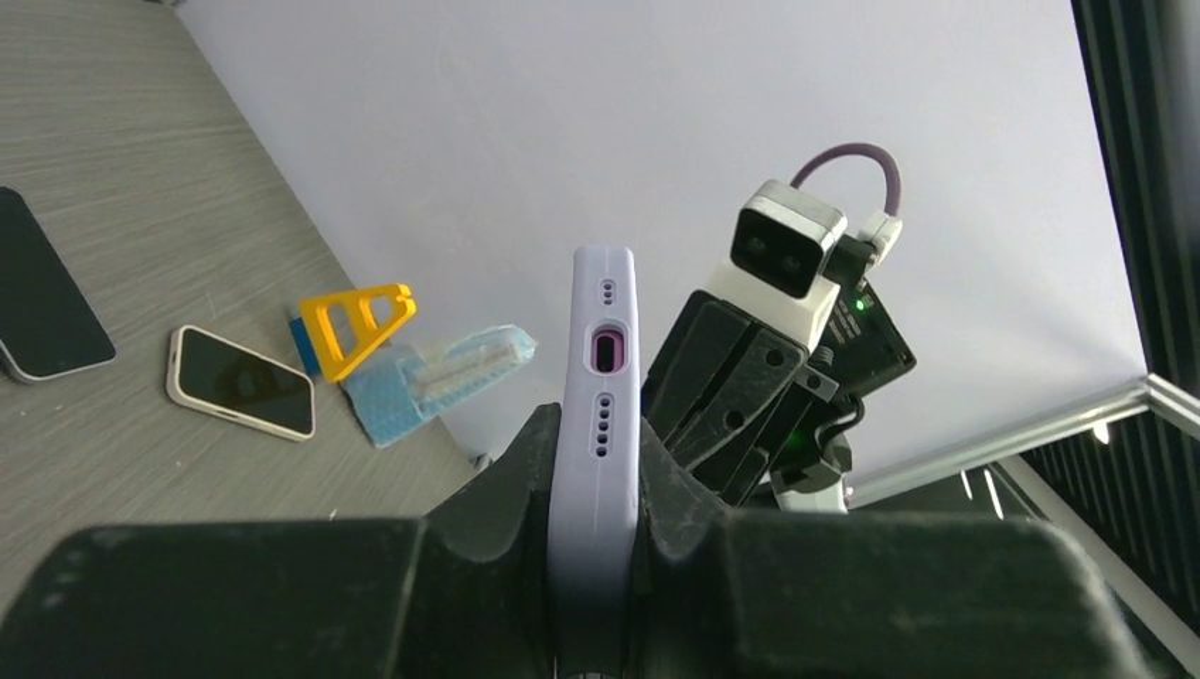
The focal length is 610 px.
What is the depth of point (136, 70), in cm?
62.2
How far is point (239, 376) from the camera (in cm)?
57.2
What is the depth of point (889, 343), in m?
0.328
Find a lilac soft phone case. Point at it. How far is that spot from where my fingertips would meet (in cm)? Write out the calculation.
Where the fingertips would meet: pixel (587, 416), depth: about 14.9 cm
Lilac soft phone case: pixel (593, 491), depth: about 8.8 cm
Ahead = object depth - fingertip depth = 8.8 - 14.9 = -6.1 cm
Right of the fingertips: about 0.2 cm
Down from the fingertips: about 0.3 cm
Total distance = sqrt(ahead^2 + right^2 + down^2) = sqrt((-6.1)^2 + 0.2^2 + 0.3^2) = 6.1 cm
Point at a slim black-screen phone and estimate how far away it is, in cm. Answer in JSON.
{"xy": [55, 343], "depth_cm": 43.2}
